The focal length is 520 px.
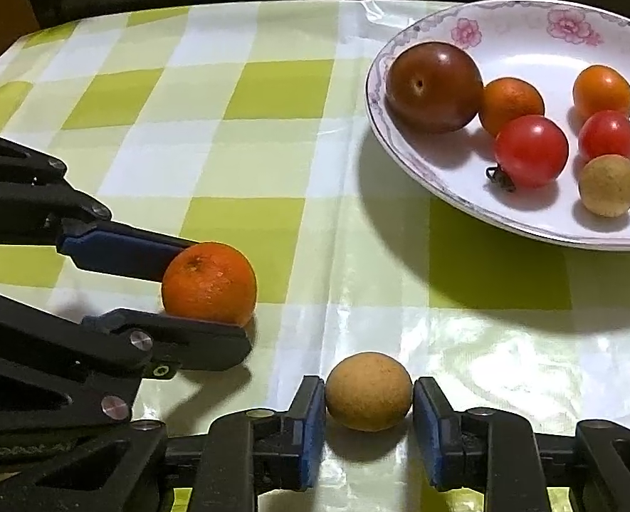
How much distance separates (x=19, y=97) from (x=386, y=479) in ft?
1.15

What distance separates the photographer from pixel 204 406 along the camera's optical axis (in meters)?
0.18

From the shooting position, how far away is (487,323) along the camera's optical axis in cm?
18.3

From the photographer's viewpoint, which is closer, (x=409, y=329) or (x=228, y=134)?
(x=409, y=329)

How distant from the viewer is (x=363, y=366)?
14.0 centimetres

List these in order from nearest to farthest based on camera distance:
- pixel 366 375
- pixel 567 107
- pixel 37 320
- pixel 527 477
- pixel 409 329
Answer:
pixel 527 477 → pixel 37 320 → pixel 366 375 → pixel 409 329 → pixel 567 107

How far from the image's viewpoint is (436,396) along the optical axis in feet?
0.40

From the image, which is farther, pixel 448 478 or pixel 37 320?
pixel 37 320

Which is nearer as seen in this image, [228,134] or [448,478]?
[448,478]

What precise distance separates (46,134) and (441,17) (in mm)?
245

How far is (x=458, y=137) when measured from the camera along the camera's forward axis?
0.764 ft

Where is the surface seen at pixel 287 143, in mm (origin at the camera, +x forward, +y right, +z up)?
(259, -14, 56)

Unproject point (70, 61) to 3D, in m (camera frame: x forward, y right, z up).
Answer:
(0.345, -0.185, 0.143)

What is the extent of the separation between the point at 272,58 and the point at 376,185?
0.417 ft

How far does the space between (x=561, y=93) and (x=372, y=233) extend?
0.13 m

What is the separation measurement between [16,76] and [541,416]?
0.41m

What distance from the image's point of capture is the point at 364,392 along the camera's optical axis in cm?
13.5

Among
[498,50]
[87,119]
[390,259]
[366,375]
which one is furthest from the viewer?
[87,119]

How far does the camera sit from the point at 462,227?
0.21 meters

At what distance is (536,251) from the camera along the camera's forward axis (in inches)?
7.80

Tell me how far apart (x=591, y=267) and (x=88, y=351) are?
180 mm

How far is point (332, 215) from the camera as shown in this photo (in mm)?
227

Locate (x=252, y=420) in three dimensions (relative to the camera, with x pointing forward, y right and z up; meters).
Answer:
(0.100, -0.013, -0.032)
